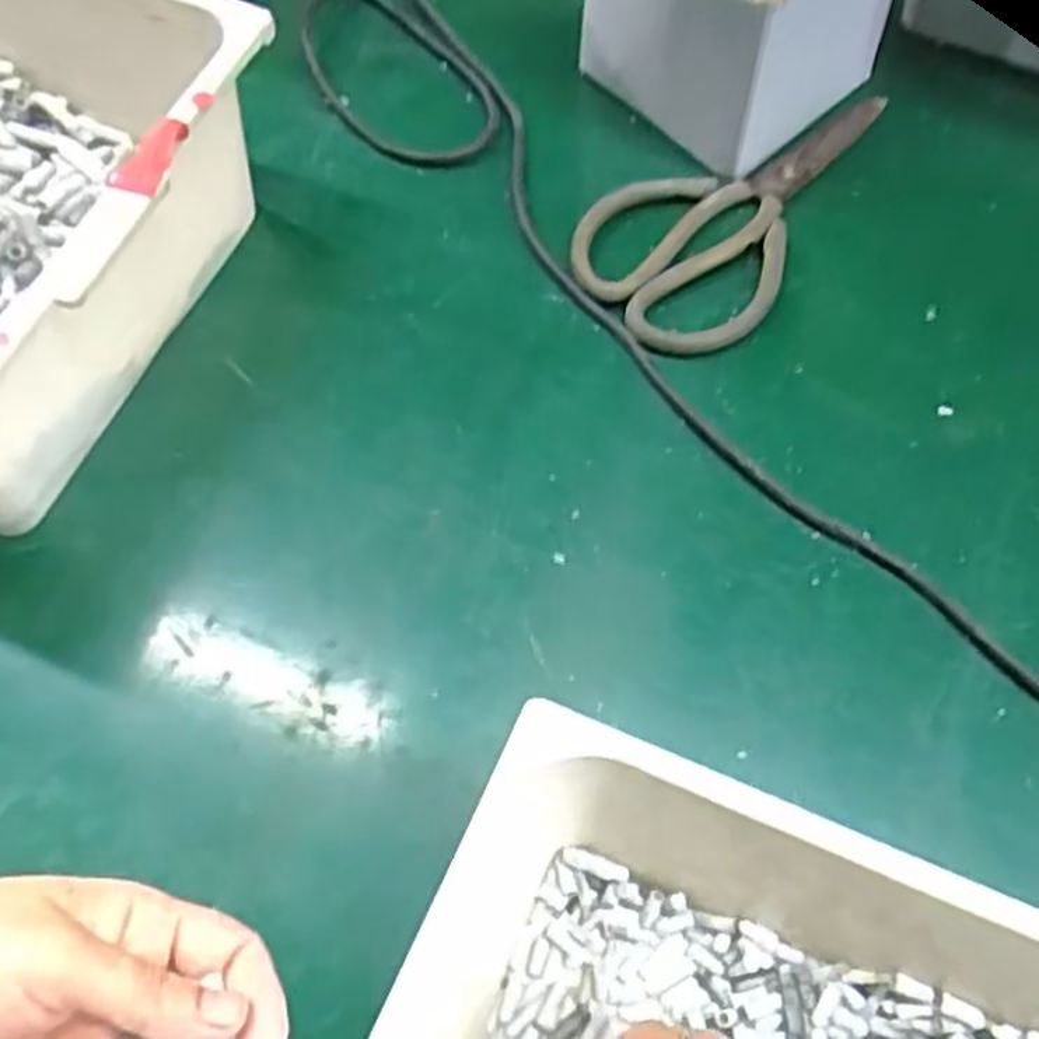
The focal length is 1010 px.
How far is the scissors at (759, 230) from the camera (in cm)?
55.8
